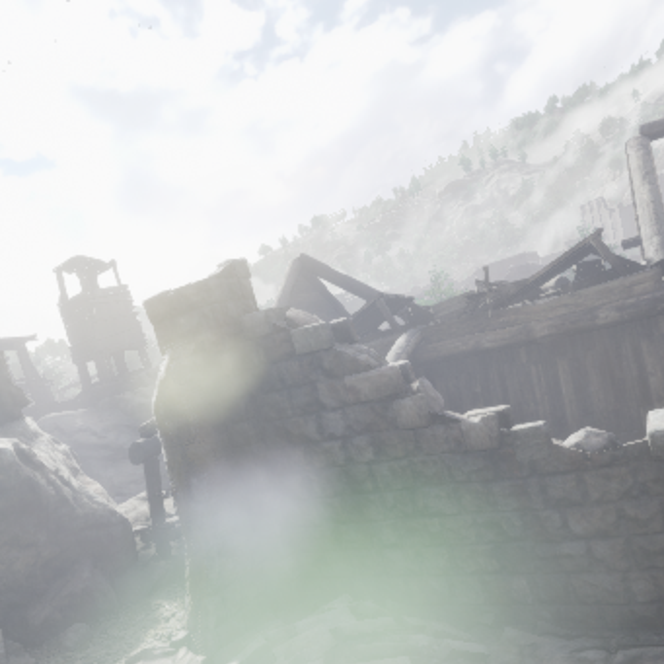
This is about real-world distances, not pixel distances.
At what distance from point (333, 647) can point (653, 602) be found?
3.63 m

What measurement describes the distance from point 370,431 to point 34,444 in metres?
10.6

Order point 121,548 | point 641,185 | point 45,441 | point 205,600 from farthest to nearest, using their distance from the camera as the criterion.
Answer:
point 45,441 → point 641,185 → point 121,548 → point 205,600

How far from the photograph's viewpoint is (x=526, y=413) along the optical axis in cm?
1382

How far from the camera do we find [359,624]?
285 inches

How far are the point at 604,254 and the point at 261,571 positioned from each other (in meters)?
9.60

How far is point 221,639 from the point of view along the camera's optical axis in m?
7.83

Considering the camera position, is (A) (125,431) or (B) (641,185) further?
(A) (125,431)

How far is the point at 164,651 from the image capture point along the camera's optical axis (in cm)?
412

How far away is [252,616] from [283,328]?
165 inches

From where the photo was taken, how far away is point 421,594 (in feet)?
27.8

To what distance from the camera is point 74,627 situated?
37.0 feet

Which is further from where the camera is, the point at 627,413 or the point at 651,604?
the point at 627,413

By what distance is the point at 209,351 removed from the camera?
9236 millimetres

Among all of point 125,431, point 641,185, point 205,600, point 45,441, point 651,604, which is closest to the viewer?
point 651,604

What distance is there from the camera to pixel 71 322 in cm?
3958

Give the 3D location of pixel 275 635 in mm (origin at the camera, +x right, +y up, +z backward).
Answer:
(-708, -3926, -7545)

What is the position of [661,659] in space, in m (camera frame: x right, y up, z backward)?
(3.41, -3.48, -6.80)

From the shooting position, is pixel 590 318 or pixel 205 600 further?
pixel 590 318

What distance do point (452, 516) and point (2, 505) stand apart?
9253 mm

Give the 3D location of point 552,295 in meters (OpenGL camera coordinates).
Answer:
(4.54, 0.63, -14.78)

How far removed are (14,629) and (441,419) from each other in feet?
33.1

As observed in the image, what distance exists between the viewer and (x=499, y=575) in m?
8.08
